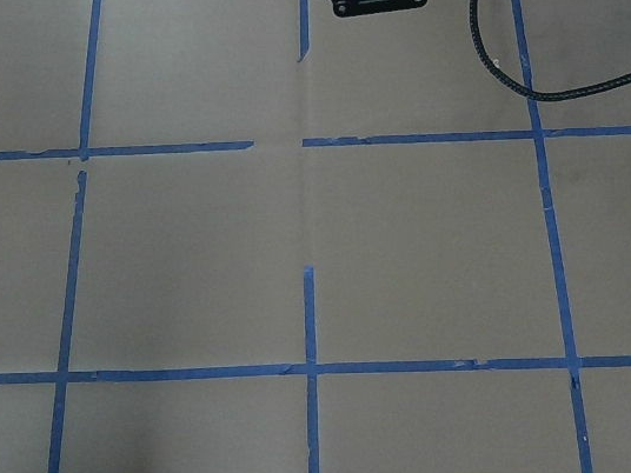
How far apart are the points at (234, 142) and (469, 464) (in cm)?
39.6
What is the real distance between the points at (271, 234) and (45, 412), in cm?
27.5
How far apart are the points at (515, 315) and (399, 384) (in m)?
0.131
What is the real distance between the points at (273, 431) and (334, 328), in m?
0.111
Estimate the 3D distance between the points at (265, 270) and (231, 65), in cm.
24.4
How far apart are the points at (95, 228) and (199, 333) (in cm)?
16.1
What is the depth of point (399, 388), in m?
0.775
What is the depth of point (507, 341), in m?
0.786
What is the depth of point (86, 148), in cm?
90.0
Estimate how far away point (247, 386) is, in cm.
77.9
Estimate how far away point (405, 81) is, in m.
0.908
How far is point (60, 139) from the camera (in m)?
0.902
